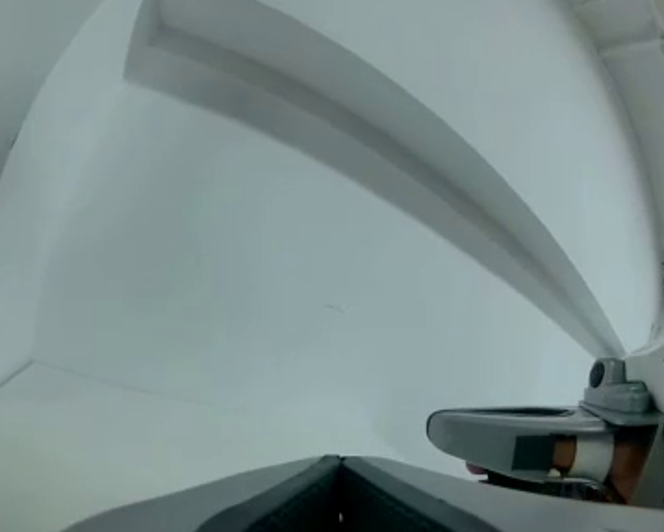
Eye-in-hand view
(1) For my depth test, please say which of the spot at pixel 473,375 and the spot at pixel 345,167 is the farther object. Return JSON.
Solution: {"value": "spot at pixel 473,375"}
(2) For my depth test, please say which of the spot at pixel 104,490 and the spot at pixel 523,273 is the farther object. Return JSON.
Solution: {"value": "spot at pixel 523,273"}
(3) For my depth test, please say which of the spot at pixel 481,343 and the spot at pixel 182,251 is the farther object. Return JSON.
Solution: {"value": "spot at pixel 481,343"}
